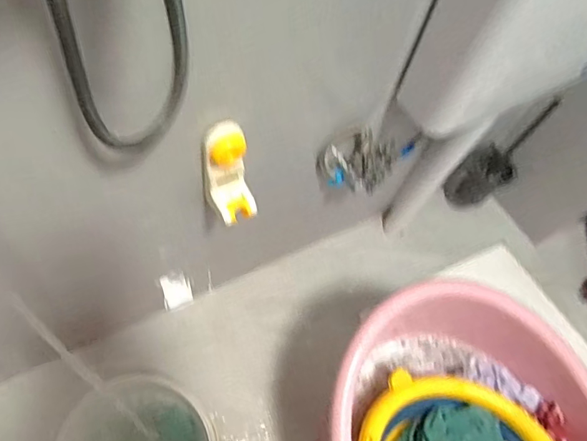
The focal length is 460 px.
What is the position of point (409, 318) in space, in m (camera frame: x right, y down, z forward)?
(0.218, 0.194, 0.941)

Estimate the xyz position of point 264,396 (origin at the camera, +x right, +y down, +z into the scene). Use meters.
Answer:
(-0.069, 0.391, 0.997)

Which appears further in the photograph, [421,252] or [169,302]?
[421,252]

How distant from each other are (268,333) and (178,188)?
39.8cm

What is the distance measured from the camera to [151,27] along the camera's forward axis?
0.434 meters

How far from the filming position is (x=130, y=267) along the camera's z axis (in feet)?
3.091

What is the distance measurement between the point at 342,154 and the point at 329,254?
0.349 meters

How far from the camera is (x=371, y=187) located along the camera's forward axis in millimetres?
859

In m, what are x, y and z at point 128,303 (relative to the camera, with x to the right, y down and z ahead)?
(-0.369, 0.184, 0.957)

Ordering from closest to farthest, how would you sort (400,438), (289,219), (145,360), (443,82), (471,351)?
(443,82) < (400,438) < (471,351) < (145,360) < (289,219)

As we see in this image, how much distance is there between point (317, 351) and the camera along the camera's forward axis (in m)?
1.071

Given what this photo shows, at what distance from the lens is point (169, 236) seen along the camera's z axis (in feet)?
3.183

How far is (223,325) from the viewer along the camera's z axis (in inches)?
40.58

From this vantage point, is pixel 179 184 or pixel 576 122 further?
pixel 576 122

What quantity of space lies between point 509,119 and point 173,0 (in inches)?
36.02

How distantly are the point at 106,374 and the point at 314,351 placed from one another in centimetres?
47.3

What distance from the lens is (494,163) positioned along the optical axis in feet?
3.887

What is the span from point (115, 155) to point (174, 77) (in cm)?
12.5

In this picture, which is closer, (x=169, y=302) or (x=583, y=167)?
(x=169, y=302)

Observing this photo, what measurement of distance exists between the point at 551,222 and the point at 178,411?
993 mm

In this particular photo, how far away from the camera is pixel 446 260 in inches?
48.96

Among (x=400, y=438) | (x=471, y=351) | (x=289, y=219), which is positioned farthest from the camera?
(x=289, y=219)

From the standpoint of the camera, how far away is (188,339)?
1.009m
